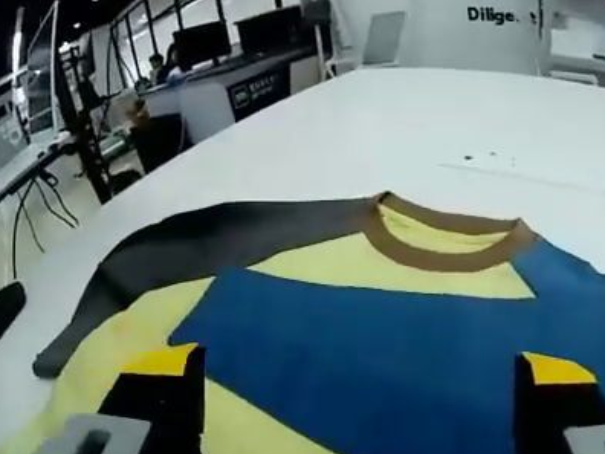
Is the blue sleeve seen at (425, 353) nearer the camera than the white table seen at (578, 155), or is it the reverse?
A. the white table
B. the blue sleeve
B
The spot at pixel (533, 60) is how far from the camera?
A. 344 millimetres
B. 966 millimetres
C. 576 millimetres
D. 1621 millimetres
D
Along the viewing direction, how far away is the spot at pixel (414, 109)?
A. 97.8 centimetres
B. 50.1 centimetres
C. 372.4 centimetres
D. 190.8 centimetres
B
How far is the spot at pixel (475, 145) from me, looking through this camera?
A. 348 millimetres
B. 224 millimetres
A
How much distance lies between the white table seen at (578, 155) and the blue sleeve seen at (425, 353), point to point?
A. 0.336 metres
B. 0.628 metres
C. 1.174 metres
A
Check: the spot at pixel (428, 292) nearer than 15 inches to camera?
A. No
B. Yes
B
